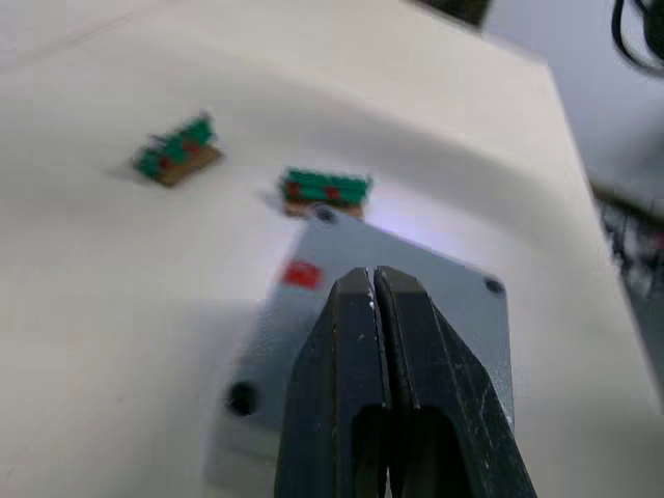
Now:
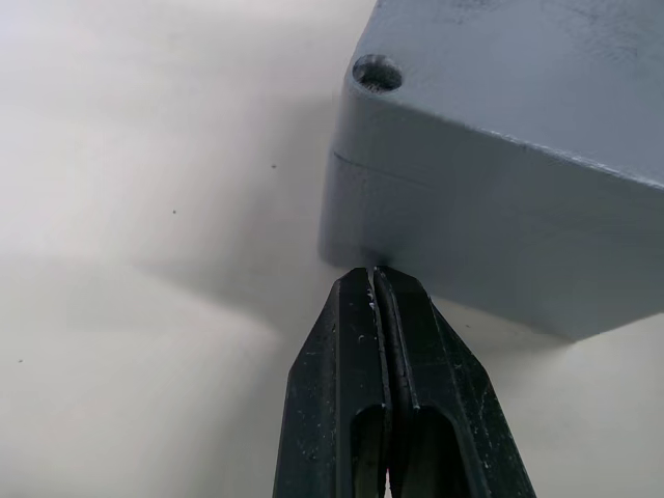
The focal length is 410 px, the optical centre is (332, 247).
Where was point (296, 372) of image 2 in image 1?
on the gripper
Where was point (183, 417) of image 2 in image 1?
out of view
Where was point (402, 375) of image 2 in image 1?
on the gripper
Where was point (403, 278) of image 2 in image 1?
on the gripper
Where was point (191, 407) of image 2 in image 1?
out of view
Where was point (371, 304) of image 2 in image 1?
on the gripper
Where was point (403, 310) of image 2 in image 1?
on the gripper
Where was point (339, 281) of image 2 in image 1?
on the gripper
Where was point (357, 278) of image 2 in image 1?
on the gripper
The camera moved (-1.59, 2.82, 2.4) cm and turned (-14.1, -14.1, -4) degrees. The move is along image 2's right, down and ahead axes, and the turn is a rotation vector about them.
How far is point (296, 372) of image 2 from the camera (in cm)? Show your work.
In image 1: it moves with the camera, so can't triangulate
Estimated depth ~ 6.3 cm
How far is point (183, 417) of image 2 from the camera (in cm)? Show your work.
In image 1: out of view, so can't triangulate
Estimated depth ~ 9.8 cm
